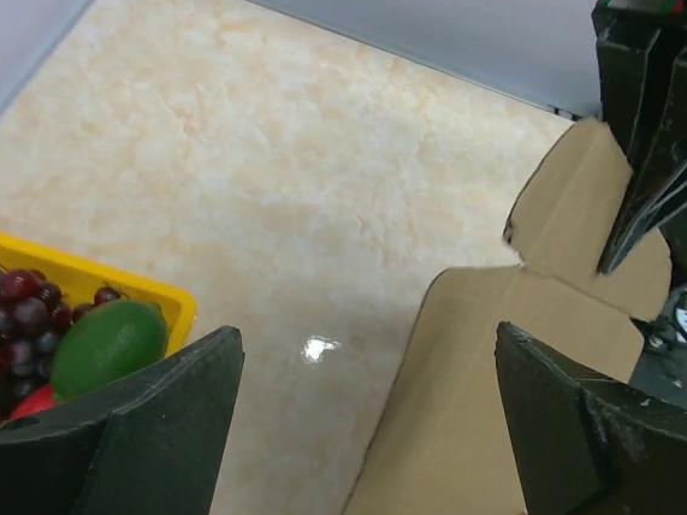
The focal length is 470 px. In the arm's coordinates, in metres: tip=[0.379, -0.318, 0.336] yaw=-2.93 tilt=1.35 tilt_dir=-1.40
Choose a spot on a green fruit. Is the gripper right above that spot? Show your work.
Green fruit: at (118, 338)
Going straight down, the gripper lands at: (305, 452)
Gap right in the image ≈ -0.140 m
Gap up in the image ≈ 0.057 m
Image right, in the arm's axes = (cos(yaw), sin(yaw)) = (cos(-2.93), sin(-2.93)) = (-0.978, -0.210)
Image up, in the arm's axes = (-sin(yaw), cos(yaw)) = (0.210, -0.978)
Move = gap right × image right + gap up × image up = -0.140 × (-0.978, -0.210) + 0.057 × (0.210, -0.978) = (0.149, -0.026) m
Target = tip + move = (0.379, -0.318) + (0.149, -0.026) = (0.528, -0.344) m
Length of the move = √(0.149² + (-0.026)²) = 0.151 m
Lined up (within 0.02 m)? 0.151 ≥ 0.02, so no
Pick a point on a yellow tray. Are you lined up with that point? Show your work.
Yellow tray: at (81, 276)
Going straight down, the gripper lands at: (305, 452)
Gap right in the image ≈ -0.199 m
Gap up in the image ≈ 0.125 m
Image right, in the arm's axes = (cos(yaw), sin(yaw)) = (cos(-2.93), sin(-2.93)) = (-0.978, -0.210)
Image up, in the arm's axes = (-sin(yaw), cos(yaw)) = (0.210, -0.978)
Move = gap right × image right + gap up × image up = -0.199 × (-0.978, -0.210) + 0.125 × (0.210, -0.978) = (0.221, -0.080) m
Target = tip + move = (0.379, -0.318) + (0.221, -0.080) = (0.600, -0.398) m
Length of the move = √(0.221² + (-0.080)²) = 0.235 m
Lined up (within 0.02 m)? 0.235 ≥ 0.02, so no
